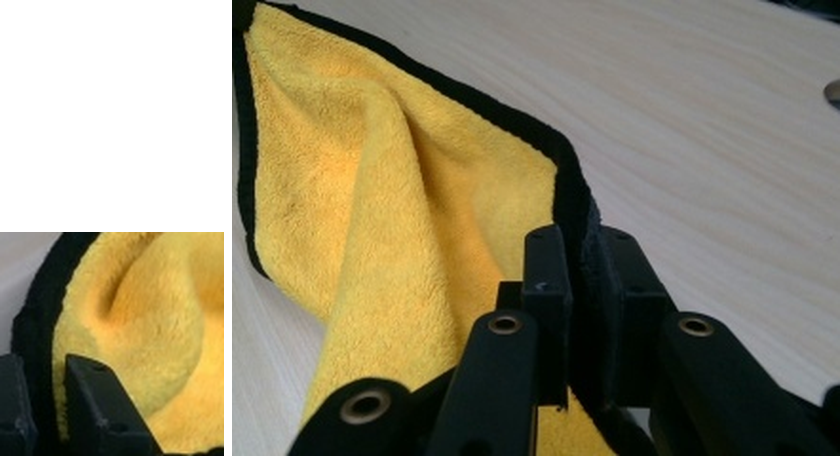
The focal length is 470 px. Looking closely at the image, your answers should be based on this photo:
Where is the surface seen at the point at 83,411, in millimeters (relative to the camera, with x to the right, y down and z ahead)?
(-5, 12, 85)

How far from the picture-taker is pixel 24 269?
0.734 ft

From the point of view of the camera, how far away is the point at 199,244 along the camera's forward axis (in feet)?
0.63

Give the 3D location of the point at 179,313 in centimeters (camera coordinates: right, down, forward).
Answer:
(2.2, -1.0, 17.4)

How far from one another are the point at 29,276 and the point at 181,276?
0.248 ft

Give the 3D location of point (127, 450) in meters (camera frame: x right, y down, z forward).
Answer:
(0.002, 0.017, 0.075)

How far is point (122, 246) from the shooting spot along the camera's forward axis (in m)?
0.17

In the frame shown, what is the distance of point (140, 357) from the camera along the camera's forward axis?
16.7 cm

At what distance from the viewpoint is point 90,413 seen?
8.1 cm

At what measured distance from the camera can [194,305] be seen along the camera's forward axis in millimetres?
179

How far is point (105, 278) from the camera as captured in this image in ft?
0.57

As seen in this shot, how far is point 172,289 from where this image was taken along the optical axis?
0.580ft

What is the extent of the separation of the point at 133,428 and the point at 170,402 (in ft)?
0.33

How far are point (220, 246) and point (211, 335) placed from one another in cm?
3.5

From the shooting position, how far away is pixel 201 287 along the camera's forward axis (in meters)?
0.20
